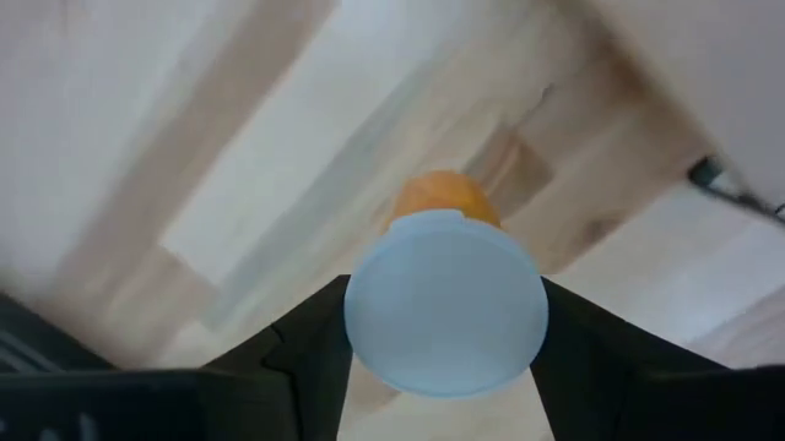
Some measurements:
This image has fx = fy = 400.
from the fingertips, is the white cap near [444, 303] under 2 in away Yes.
